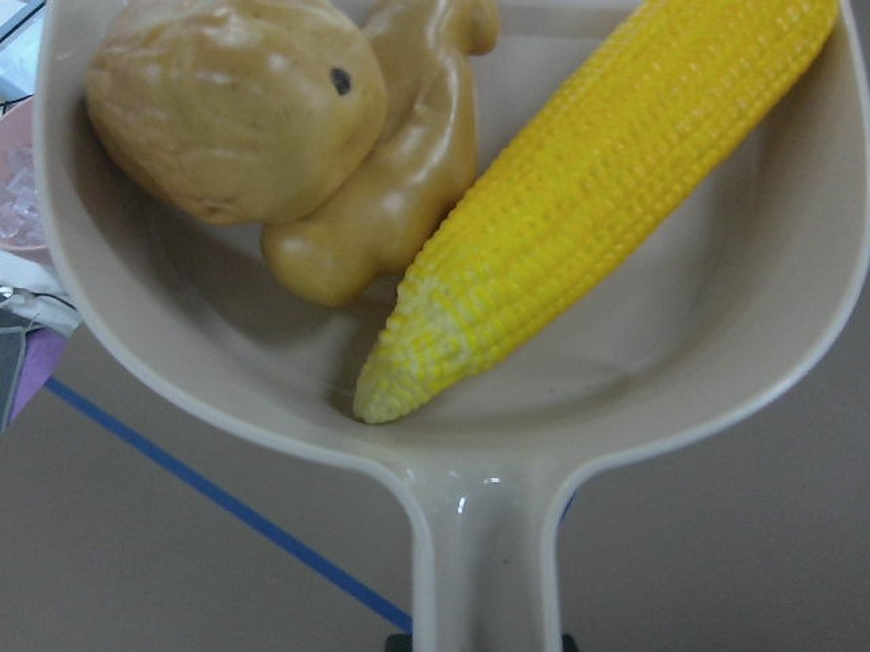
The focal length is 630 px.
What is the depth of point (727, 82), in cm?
17.4
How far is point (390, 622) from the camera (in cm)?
40.8
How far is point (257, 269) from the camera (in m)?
0.186
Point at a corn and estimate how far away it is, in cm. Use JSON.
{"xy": [689, 74], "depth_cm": 17.1}
